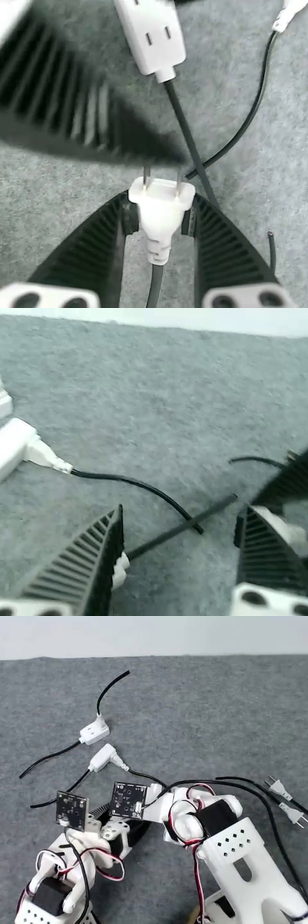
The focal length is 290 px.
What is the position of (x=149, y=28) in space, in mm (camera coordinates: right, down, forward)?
(-2, -72, 166)

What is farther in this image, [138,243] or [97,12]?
[138,243]

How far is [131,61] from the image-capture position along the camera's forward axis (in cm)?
18.8

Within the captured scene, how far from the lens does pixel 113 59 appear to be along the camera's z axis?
0.607 feet

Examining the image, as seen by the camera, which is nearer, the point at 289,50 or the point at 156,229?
the point at 156,229

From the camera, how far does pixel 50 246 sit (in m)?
0.203

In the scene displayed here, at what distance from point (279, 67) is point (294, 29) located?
0.095 ft

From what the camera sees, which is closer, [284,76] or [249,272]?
[249,272]

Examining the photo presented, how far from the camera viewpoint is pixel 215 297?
0.238ft

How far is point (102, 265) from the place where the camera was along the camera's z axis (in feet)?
0.289

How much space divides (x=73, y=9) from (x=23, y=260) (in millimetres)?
163

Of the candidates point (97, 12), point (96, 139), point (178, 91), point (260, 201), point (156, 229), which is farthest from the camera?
point (260, 201)

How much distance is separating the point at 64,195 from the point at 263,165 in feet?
0.494

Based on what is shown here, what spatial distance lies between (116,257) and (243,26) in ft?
0.576

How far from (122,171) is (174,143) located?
4.2 cm

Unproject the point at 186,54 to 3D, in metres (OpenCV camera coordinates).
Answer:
(0.022, -0.067, 0.194)

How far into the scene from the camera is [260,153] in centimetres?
22.3

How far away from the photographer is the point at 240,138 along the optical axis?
8.51 inches

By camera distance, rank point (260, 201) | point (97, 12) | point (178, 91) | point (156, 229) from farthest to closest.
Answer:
point (260, 201)
point (178, 91)
point (97, 12)
point (156, 229)

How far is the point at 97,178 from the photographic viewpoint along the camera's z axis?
199mm

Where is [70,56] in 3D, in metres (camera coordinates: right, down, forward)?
(-0.017, -0.019, 0.060)

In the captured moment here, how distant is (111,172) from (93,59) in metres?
0.073

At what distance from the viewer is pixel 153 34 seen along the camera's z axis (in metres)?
0.168
